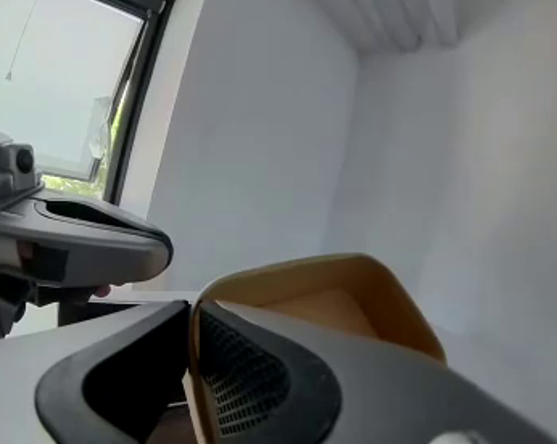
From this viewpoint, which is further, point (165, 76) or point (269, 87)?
point (269, 87)

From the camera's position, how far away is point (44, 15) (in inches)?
15.21

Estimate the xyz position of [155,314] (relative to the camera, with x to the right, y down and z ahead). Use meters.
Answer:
(-0.047, 0.039, 0.087)

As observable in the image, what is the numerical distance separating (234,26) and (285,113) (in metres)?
0.355

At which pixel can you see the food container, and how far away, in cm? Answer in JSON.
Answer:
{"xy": [335, 291], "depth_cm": 18.2}

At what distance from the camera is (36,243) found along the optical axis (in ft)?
0.289

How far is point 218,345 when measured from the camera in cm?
9.5

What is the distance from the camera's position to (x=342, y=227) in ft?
4.241

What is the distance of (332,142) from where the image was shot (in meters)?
1.165

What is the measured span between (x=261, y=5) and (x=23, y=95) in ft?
3.130

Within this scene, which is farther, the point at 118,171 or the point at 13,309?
the point at 118,171

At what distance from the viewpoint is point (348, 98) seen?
1201 mm

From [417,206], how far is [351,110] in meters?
0.577

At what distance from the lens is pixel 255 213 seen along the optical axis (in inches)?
34.27

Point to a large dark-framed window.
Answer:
(23, 81)

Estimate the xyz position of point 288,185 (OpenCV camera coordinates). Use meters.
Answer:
(0.044, -0.141, 0.982)

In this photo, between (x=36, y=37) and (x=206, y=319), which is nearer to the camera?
(x=206, y=319)

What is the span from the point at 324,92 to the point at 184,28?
0.674m

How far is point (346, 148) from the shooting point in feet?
4.211
